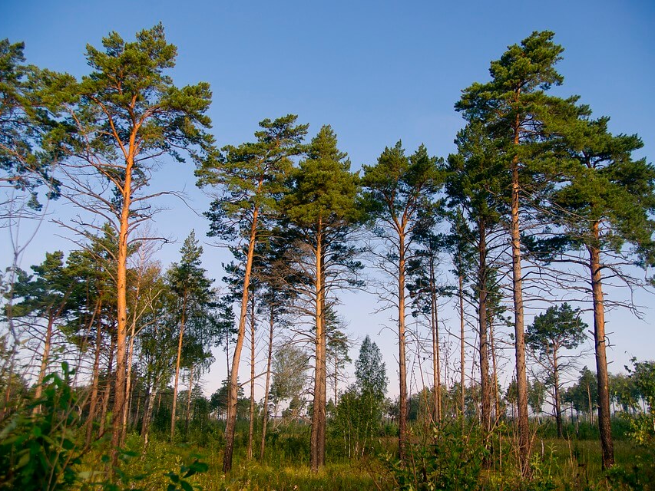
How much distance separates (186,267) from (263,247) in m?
11.0

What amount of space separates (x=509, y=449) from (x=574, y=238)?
1033 cm

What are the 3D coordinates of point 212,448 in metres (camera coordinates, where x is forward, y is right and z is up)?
(20.74, -5.62, -9.93)

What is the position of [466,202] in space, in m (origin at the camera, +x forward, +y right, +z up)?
(16.77, 5.56, 1.70)

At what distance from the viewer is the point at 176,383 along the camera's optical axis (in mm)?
26075

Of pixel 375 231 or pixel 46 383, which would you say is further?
pixel 375 231

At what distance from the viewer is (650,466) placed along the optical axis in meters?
10.2

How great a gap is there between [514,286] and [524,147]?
4396mm

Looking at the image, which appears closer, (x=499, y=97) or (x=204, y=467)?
(x=204, y=467)

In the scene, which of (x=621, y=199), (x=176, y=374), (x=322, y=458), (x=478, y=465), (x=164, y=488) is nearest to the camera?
(x=478, y=465)

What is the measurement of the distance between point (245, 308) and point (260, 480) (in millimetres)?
6118

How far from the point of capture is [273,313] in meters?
21.9

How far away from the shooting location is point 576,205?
1345cm

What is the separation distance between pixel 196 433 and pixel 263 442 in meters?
6.93

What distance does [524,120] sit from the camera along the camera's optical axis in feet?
46.0

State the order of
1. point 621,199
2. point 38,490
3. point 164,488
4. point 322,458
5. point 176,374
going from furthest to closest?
point 176,374
point 322,458
point 621,199
point 164,488
point 38,490

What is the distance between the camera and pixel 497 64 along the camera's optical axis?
590 inches

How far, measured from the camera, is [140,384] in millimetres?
28766

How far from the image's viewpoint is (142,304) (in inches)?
721

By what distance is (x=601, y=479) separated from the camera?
729cm

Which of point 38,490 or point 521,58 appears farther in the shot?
point 521,58

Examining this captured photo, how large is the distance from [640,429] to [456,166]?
11.8m

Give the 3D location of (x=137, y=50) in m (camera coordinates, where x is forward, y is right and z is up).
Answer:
(10.57, -4.72, 4.85)
